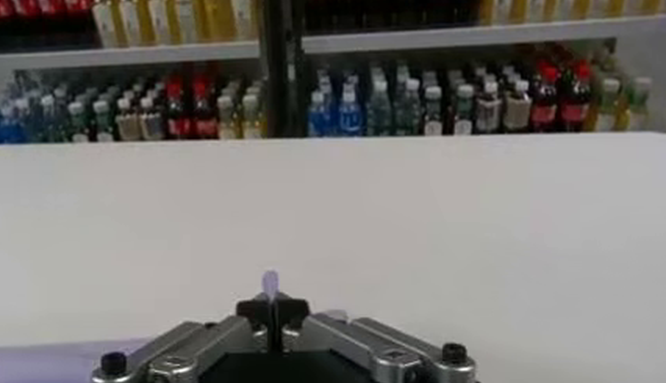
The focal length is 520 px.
> I'd like to know which is nearer the camera: the spot at (86,174) or the spot at (526,382).
It's the spot at (526,382).
> In this image, which is closer: the spot at (521,32) or the spot at (633,64)?
The spot at (521,32) is closest.
> How much deeper does the spot at (615,44) sit in the image than the spot at (466,199), in metres?
The spot at (615,44) sits 1.183 m further back.
